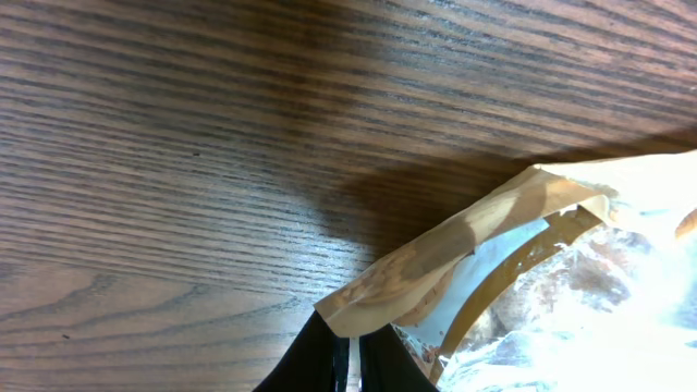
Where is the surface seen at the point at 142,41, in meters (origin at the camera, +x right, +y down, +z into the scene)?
(-0.048, -0.036, 0.081)

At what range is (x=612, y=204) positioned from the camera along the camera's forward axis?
98 millimetres

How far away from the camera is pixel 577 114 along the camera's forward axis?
9.3 cm

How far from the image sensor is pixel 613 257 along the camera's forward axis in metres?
0.11

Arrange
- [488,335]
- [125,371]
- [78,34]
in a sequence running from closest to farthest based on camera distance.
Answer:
[78,34], [488,335], [125,371]

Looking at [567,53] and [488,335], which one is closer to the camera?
[567,53]

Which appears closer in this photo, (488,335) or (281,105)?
(281,105)

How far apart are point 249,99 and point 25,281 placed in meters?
0.10

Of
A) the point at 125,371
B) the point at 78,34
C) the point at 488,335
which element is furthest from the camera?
the point at 125,371

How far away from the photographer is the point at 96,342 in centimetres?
13.5

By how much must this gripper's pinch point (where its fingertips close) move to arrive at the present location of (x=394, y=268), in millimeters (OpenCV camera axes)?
(14, -13, 7)

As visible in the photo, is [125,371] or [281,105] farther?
[125,371]

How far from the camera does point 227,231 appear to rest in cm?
10.9

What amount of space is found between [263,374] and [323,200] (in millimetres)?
90

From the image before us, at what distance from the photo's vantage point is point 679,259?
11.3cm

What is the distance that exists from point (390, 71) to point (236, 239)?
0.222 ft

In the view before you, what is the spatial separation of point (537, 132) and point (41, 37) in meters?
0.12

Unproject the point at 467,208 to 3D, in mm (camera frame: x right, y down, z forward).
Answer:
(35, 3, 105)

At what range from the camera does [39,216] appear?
0.10 metres

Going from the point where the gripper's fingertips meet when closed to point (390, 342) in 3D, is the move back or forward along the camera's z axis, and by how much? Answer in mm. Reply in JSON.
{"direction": "back", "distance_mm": 25}

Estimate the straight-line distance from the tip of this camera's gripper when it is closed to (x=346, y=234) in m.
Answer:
0.03

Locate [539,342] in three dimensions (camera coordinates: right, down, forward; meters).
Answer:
(0.065, 0.050, 0.121)

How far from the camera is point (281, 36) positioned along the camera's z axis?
0.08 m

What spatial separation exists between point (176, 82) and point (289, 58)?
0.093 ft

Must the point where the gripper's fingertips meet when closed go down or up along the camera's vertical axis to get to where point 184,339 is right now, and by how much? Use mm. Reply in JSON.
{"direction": "down", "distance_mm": 21}

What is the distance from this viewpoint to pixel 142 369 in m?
0.14

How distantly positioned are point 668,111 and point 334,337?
103 mm
